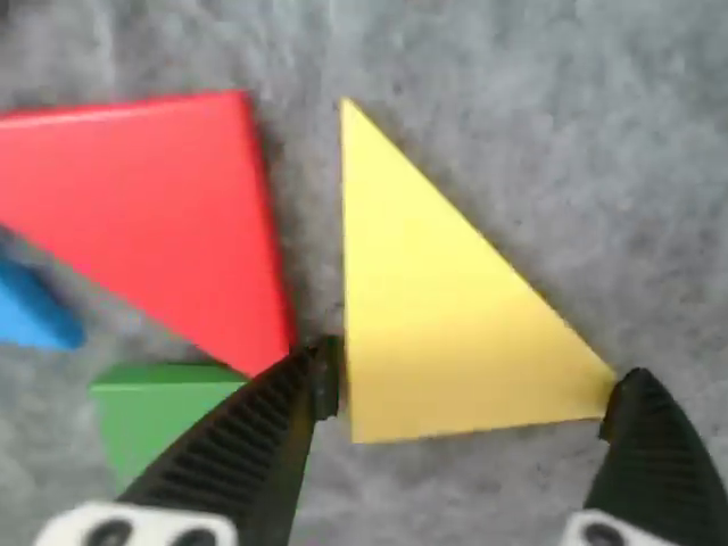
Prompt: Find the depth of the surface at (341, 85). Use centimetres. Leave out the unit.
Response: 9.5

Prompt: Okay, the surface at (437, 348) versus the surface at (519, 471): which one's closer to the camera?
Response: surface at (437, 348)

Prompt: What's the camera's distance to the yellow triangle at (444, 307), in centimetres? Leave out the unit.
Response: 10.4

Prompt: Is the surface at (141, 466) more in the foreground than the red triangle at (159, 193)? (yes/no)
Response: no

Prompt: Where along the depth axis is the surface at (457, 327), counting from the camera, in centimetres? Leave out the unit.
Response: 10.6

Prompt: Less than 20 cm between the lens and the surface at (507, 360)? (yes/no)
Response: yes

